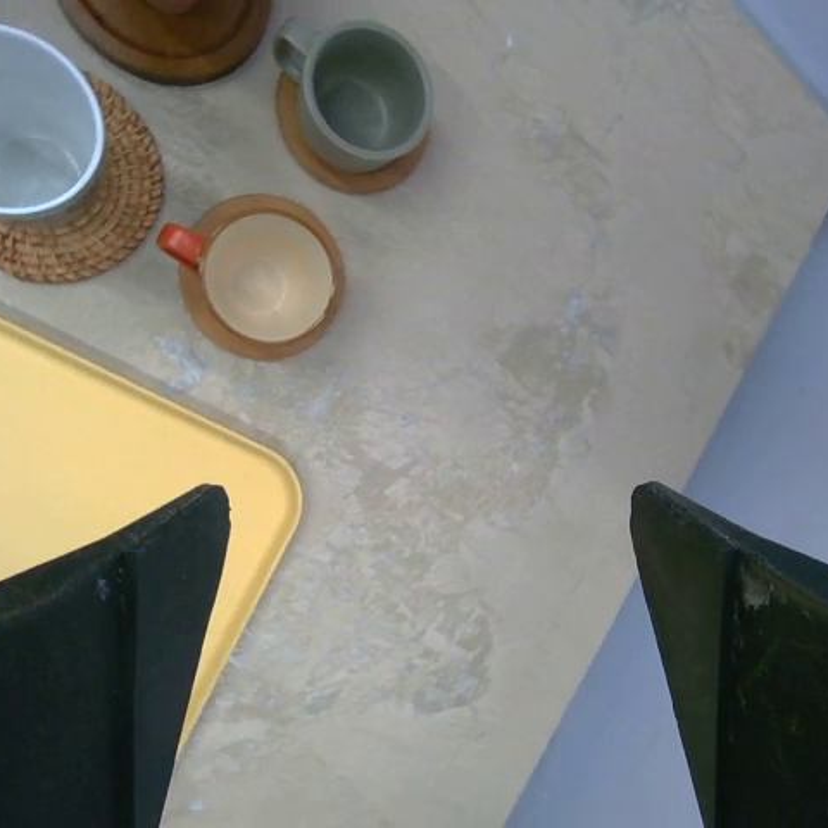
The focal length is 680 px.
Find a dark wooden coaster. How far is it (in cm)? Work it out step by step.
Location: (178, 50)
Opposite edges: (88, 42), (259, 42)
Size in pixels = 259 − 88 = 171 px
True size ≈ 8.4 cm
Distance = focal length × true size ÷ size in pixels = 680 × 8.4 ÷ 171 = 33.4 cm
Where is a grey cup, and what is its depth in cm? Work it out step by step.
Location: (366, 95)
Opposite edges: (298, 106), (423, 62)
Size in pixels = √((423 − 298)² + (106 − 62)²) = 133 px
True size ≈ 6.8 cm
Distance = focal length × true size ÷ size in pixels = 680 × 6.8 ÷ 133 = 34.8 cm
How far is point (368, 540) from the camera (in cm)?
42.1
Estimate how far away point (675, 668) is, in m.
0.123
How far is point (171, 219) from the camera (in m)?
0.362
